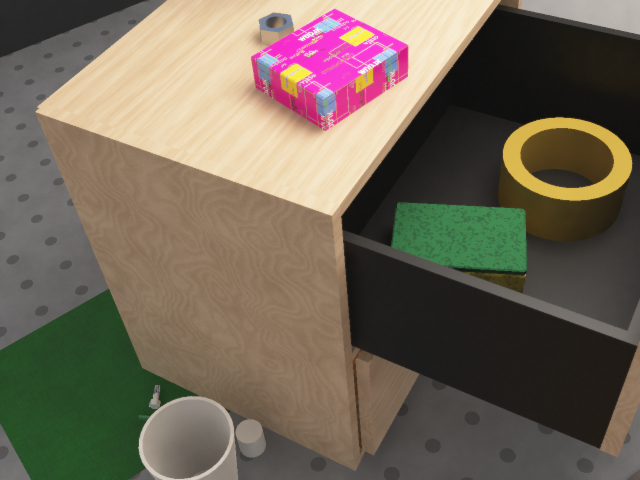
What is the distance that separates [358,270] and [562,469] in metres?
0.32

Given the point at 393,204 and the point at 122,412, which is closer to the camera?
the point at 393,204

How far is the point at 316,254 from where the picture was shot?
0.53m

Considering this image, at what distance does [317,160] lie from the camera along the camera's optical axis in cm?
52.7

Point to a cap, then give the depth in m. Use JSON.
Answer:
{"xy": [250, 438], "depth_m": 0.733}

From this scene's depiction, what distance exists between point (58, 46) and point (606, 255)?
3.075 feet

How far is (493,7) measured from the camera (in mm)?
649

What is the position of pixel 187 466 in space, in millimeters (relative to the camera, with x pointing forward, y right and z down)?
(725, -120, 205)

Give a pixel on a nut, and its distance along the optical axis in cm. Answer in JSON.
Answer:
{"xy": [275, 27], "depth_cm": 63.2}

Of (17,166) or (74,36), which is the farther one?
(74,36)

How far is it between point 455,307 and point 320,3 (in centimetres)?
28.9

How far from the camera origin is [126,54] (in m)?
0.63

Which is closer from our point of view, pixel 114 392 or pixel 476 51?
pixel 476 51

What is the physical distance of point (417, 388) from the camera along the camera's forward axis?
0.79 meters

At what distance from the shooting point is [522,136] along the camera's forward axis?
693 mm

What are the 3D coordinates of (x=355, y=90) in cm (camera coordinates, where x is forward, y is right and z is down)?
(54.5, 2.4, -10.2)

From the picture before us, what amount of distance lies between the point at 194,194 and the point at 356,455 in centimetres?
30.4

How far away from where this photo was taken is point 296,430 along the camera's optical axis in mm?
737

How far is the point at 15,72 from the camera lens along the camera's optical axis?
1.22 m
